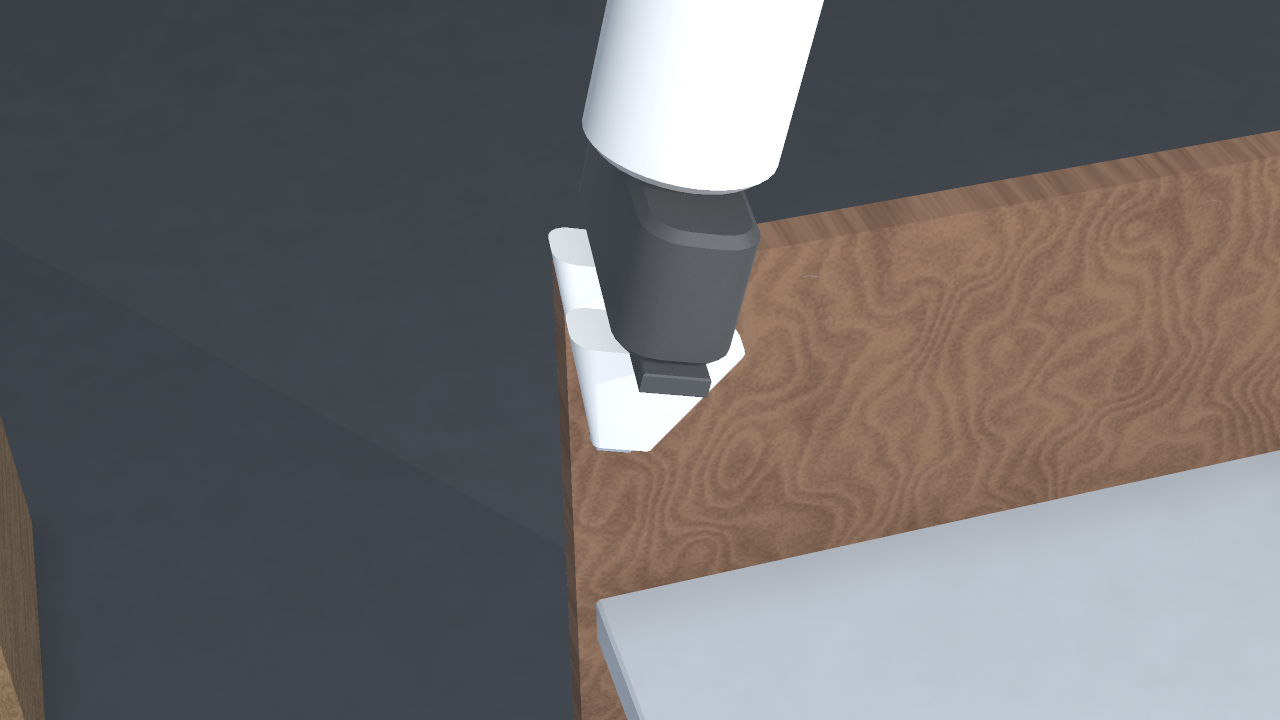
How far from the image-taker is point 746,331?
88.1 cm

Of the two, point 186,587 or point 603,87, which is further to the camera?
point 186,587

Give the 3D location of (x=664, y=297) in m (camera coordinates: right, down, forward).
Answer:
(0.006, -0.016, 0.480)

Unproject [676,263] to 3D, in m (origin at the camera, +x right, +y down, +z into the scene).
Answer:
(0.009, -0.024, 0.475)

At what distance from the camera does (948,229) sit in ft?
2.879

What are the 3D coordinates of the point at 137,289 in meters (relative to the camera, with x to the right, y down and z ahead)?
(-0.648, -0.091, 2.449)

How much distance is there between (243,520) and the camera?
2.118 m

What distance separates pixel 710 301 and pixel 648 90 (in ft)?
0.182

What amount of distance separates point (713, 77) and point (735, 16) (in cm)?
1.7

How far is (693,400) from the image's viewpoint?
52.6 centimetres

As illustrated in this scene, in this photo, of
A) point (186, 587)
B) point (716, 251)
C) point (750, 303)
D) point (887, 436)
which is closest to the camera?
point (716, 251)

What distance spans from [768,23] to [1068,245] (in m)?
0.475

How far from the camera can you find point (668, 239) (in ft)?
1.549

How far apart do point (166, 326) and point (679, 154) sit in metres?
2.002

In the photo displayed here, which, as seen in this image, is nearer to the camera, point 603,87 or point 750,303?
point 603,87

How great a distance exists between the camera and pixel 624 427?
534mm

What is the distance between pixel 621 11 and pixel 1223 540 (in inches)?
24.85

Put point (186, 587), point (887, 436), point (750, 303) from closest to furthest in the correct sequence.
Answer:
point (750, 303) → point (887, 436) → point (186, 587)

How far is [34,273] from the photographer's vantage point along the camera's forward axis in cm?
247.7

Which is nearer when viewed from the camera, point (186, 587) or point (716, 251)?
point (716, 251)

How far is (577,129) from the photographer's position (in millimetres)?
2734

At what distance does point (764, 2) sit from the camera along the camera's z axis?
0.459 m

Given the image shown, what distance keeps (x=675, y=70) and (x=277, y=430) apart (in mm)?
1825
